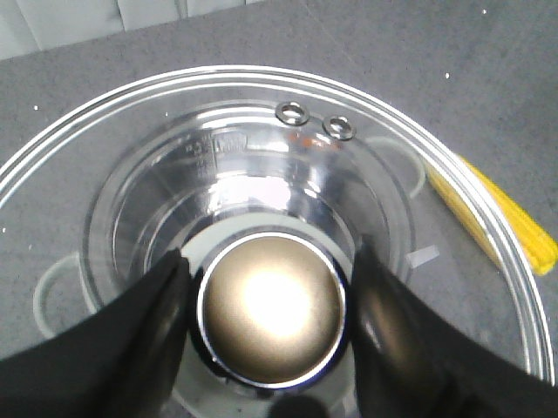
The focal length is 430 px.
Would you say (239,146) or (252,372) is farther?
(239,146)

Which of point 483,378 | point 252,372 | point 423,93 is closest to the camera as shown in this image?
point 483,378

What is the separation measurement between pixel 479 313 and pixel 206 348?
40.1cm

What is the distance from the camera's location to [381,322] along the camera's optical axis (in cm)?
9.4

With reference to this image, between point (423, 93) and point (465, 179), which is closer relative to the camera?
point (465, 179)

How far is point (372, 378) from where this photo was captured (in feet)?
0.315

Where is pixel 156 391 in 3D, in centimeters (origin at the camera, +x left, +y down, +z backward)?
(2.6, 4.2, -9.0)

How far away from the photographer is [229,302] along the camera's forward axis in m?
0.103

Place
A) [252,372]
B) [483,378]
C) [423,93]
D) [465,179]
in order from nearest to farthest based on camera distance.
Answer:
[483,378] → [252,372] → [465,179] → [423,93]

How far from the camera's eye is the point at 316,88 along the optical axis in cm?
19.7

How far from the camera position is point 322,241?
11.3 centimetres

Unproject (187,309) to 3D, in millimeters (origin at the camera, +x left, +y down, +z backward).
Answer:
(23, 29, -105)

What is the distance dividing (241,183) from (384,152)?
0.221 ft

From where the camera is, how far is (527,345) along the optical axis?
0.156 metres

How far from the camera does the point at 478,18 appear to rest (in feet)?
2.256

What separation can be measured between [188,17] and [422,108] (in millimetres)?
371

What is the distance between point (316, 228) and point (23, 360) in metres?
0.073

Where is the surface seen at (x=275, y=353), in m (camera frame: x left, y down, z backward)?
(0.001, 0.038, -0.099)

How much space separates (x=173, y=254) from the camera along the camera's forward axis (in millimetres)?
108

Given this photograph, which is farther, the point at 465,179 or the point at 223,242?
the point at 465,179

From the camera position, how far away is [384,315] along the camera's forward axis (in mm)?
94

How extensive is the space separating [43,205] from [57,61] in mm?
233
